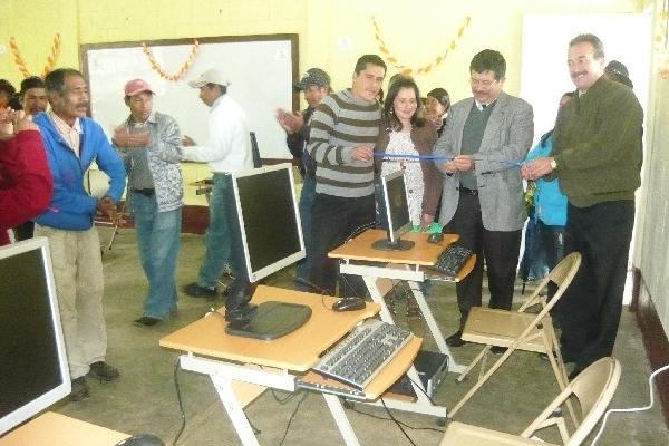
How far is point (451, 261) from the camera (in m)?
2.723
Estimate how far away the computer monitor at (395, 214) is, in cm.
280.7
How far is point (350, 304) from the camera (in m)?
2.010
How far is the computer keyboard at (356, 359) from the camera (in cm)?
173.6
